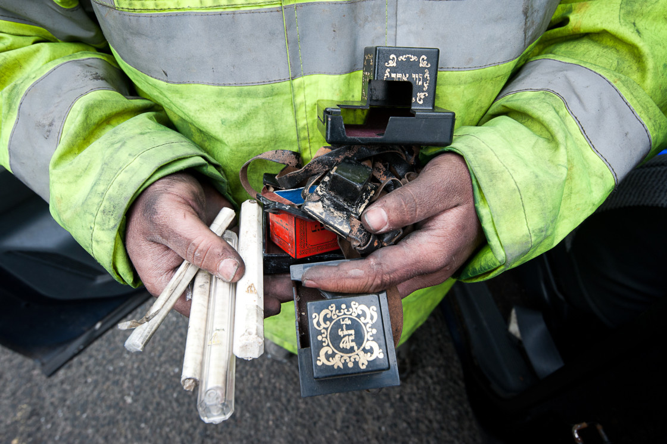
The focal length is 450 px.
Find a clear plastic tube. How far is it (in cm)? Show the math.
Pixel: (218, 351)
Edges: (214, 423), (227, 231)
Size in pixels = sqrt((227 - 214)^2 + (423 - 231)^2) = 192 px
Physical size ≈ 15.5 cm
Depth = focal length * physical size / size in pixels = 450 * 15.5 / 192 = 36.3 cm
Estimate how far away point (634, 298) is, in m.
0.545
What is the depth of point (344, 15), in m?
0.421
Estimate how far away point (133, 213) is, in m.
0.435
